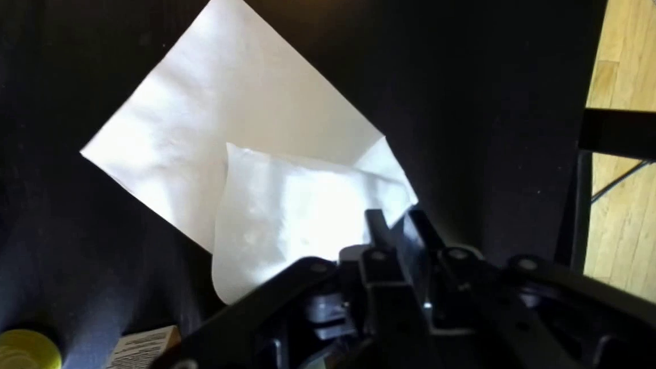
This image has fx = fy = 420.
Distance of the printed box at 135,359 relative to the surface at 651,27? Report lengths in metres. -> 1.457 m
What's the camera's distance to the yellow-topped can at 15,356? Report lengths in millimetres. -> 302 mm
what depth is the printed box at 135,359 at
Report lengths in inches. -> 12.3 in
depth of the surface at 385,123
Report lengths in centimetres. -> 34.1 cm
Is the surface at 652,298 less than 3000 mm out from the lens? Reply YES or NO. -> YES
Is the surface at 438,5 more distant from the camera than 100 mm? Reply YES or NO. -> YES
